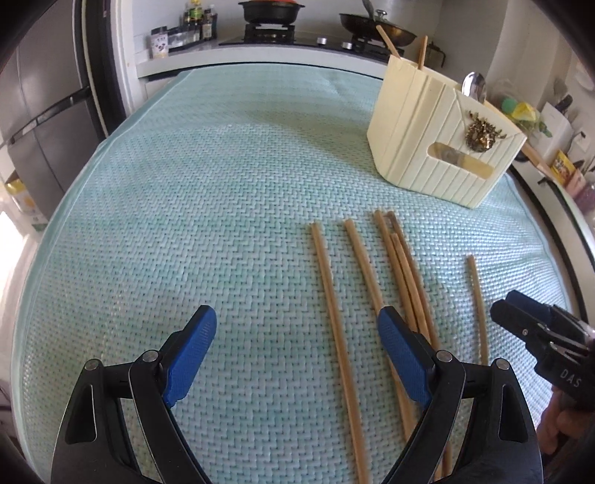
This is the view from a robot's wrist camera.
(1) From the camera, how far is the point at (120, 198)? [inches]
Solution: 7.0
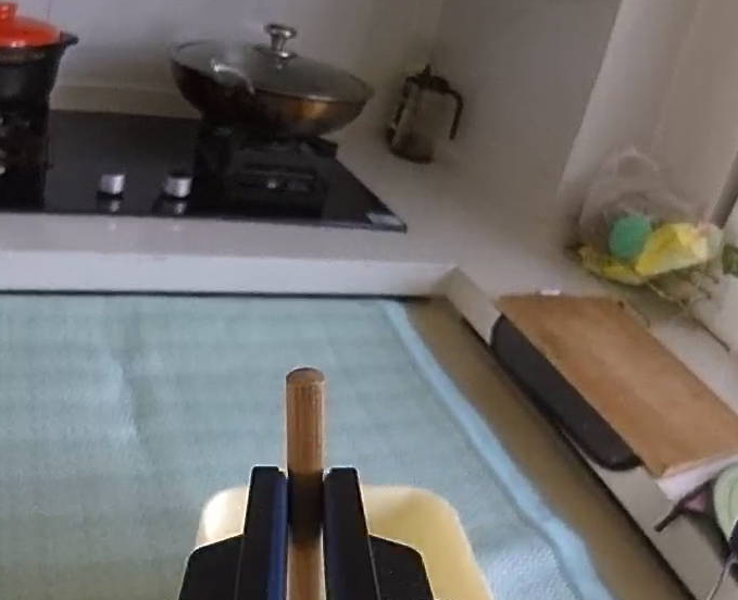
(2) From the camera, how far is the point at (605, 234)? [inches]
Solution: 40.5
